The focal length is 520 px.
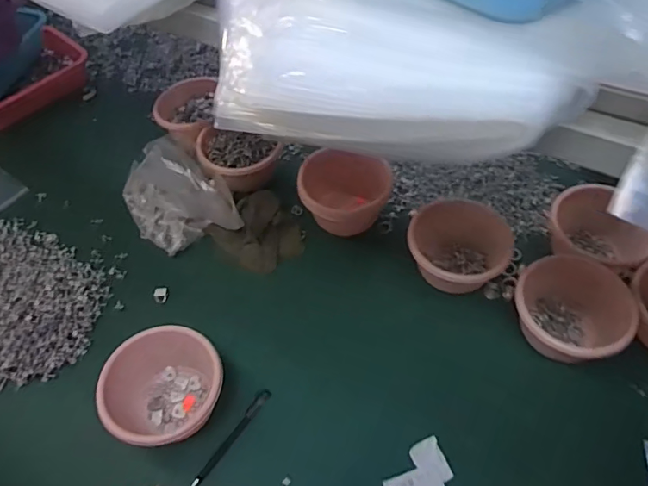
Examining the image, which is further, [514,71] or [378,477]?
[378,477]

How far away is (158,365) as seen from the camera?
65.0 cm

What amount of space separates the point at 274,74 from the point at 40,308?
0.558 metres

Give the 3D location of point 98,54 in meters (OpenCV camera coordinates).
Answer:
(-0.491, -0.410, 1.125)

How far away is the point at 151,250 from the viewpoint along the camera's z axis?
0.836m

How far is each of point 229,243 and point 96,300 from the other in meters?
0.216

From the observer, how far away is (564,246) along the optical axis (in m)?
0.754

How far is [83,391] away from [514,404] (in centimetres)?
61.1

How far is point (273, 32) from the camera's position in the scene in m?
0.381

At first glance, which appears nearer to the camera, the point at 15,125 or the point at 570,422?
the point at 570,422

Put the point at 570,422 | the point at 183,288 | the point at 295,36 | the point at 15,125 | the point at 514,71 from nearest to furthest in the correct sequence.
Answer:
the point at 514,71 → the point at 295,36 → the point at 570,422 → the point at 183,288 → the point at 15,125

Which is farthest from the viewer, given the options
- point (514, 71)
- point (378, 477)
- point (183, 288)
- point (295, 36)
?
point (183, 288)

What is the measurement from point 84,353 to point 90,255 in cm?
17.1

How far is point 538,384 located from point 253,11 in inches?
24.81

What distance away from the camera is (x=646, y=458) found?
2.081ft

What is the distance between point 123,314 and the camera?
77.0cm

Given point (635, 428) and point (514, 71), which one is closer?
point (514, 71)

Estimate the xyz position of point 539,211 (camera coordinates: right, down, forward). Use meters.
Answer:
(0.361, -0.053, 0.863)

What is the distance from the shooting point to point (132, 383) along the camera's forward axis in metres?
0.635

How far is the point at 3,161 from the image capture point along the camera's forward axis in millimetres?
942

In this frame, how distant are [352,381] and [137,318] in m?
0.344

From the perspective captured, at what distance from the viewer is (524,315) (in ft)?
2.297

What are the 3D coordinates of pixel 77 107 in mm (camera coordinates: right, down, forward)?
(-488, -268, 1021)
